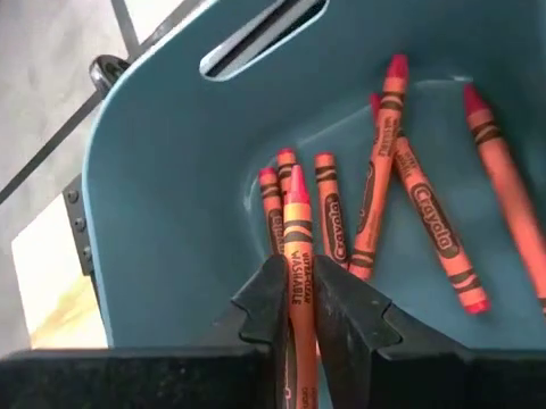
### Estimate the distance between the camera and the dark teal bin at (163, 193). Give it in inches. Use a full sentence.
The dark teal bin at (163, 193) lies at roughly 5.8 inches from the camera.

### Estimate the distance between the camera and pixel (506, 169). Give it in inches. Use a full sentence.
Pixel (506, 169) lies at roughly 4.7 inches from the camera.

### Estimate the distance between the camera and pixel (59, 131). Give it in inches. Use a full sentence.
Pixel (59, 131) lies at roughly 68.4 inches from the camera.

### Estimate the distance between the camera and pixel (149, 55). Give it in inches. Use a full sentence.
Pixel (149, 55) lies at roughly 4.6 inches from the camera.

